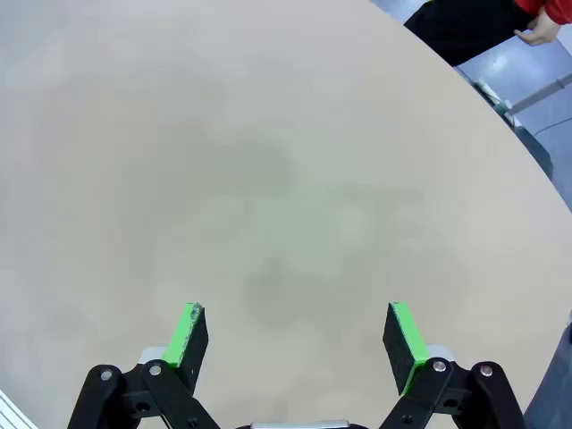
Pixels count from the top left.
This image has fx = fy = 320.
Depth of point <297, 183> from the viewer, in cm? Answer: roughly 27.2 cm
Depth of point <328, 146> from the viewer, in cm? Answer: roughly 28.1 cm
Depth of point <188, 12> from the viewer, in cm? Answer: roughly 27.4 cm
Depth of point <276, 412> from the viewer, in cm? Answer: roughly 24.7 cm
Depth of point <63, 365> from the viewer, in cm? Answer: roughly 21.9 cm
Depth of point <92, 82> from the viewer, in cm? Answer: roughly 25.1 cm
